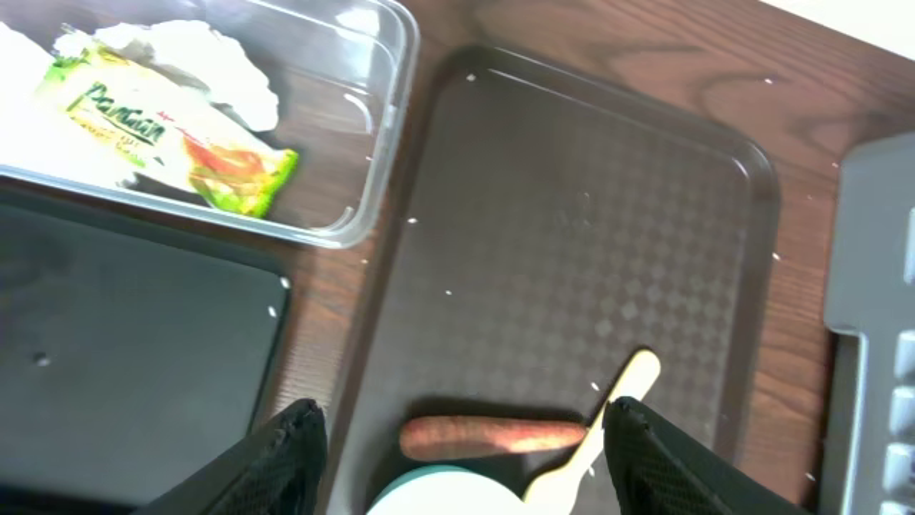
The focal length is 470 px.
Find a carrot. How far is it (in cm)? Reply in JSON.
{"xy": [439, 438], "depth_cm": 29.6}
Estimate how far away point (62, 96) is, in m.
0.25
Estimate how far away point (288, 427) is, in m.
0.08
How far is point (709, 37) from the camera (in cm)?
39.5
